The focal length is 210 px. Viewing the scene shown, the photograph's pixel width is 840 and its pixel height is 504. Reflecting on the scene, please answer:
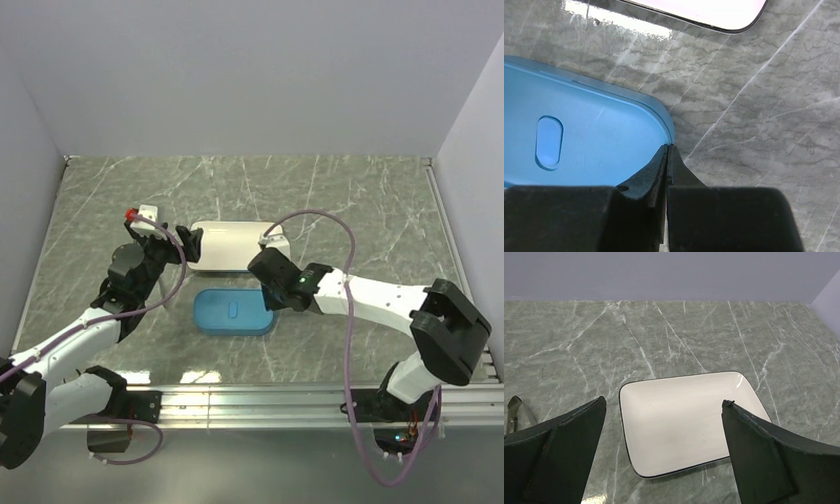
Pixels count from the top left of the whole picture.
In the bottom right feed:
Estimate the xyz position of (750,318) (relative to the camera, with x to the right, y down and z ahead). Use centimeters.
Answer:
(23.4, -18.1, 60.4)

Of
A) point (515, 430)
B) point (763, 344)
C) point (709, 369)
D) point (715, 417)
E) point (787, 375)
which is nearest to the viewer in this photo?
point (515, 430)

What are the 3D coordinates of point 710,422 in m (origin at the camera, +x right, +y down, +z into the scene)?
(0.068, 0.075, 0.353)

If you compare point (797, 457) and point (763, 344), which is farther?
point (763, 344)

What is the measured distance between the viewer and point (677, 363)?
17.06 inches

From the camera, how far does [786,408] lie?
0.42 m

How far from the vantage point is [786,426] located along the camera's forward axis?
1.303 ft

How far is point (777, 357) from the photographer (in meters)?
0.52

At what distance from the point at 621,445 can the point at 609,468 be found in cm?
3.6

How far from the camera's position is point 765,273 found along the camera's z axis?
1.970 ft

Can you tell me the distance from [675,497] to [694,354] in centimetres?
28.5

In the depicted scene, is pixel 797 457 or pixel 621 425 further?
pixel 621 425

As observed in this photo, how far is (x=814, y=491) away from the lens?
0.06m

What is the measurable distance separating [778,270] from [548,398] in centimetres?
68.7

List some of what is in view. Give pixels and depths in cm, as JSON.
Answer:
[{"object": "white plate", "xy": [683, 420], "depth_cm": 34.5}]

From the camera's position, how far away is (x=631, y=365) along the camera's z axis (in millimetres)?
405

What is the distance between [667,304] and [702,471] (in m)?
0.42

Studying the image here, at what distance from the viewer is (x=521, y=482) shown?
67 millimetres
